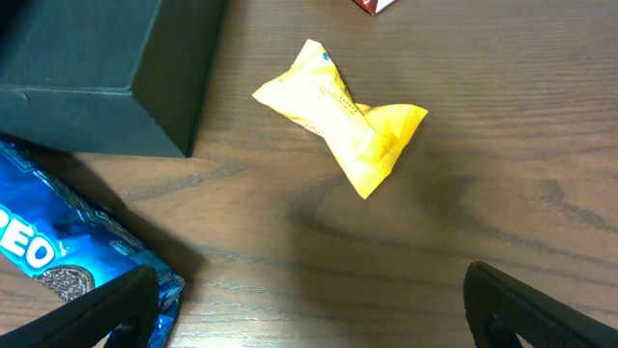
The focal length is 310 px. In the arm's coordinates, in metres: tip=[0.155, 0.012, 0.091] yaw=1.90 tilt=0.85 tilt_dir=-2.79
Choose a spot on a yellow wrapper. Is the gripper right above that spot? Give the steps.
Yellow wrapper: pixel (365, 133)
Spot straight below the gripper: (310, 300)
Gap right in the picture ≈ 0.032 m
Gap up in the picture ≈ 0.090 m
Picture right, in the arm's axes = (cos(yaw), sin(yaw)) = (cos(1.90), sin(1.90)) = (-0.323, 0.946)
Picture up, in the arm's axes = (-sin(yaw), cos(yaw)) = (-0.946, -0.323)
Move = gap right · picture right + gap up · picture up = 0.032 · (-0.323, 0.946) + 0.090 · (-0.946, -0.323) = (-0.095, 0.001) m
New position = tip + move = (0.155, 0.012) + (-0.095, 0.001) = (0.060, 0.013) m
Distance to move = √((-0.095)² + 0.001²) = 0.095 m
Lined up (within 0.02 m)? 0.095 ≥ 0.02, so no
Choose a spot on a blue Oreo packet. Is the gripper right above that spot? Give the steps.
Blue Oreo packet: pixel (65, 241)
Spot straight below the gripper: (310, 300)
Gap right in the picture ≈ -0.131 m
Gap up in the picture ≈ 0.026 m
Picture right, in the arm's axes = (cos(yaw), sin(yaw)) = (cos(1.90), sin(1.90)) = (-0.323, 0.946)
Picture up, in the arm's axes = (-sin(yaw), cos(yaw)) = (-0.946, -0.323)
Move = gap right · picture right + gap up · picture up = -0.131 · (-0.323, 0.946) + 0.026 · (-0.946, -0.323) = (0.018, -0.132) m
New position = tip + move = (0.155, 0.012) + (0.018, -0.132) = (0.173, -0.120) m
Distance to move = √(0.018² + (-0.132)²) = 0.133 m
Lined up (within 0.02 m)? 0.133 ≥ 0.02, so no
